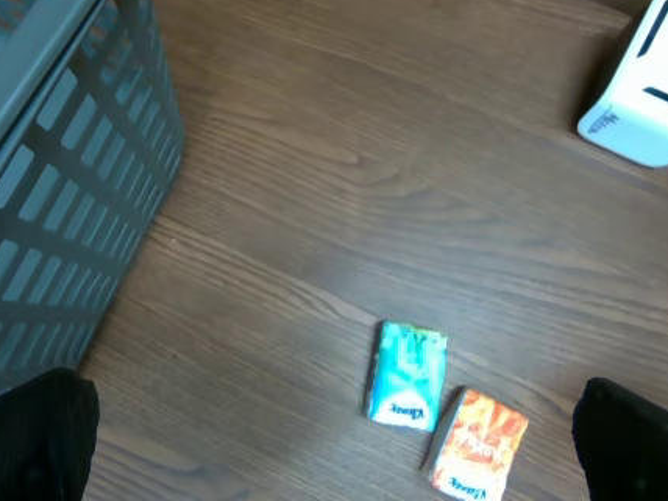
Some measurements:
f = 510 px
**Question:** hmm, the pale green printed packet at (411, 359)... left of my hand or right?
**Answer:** right

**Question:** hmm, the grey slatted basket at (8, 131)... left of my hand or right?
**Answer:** left

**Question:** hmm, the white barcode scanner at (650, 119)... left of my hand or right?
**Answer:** right

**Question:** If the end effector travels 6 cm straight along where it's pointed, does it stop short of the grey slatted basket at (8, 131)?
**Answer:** yep

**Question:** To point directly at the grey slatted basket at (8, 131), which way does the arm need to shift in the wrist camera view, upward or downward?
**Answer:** up

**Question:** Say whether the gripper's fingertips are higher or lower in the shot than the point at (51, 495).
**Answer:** higher

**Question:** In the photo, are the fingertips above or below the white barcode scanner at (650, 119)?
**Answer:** below

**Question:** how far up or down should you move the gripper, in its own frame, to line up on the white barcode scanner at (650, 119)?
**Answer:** down 3.3 cm

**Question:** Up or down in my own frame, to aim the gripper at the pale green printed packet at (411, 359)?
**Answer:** down

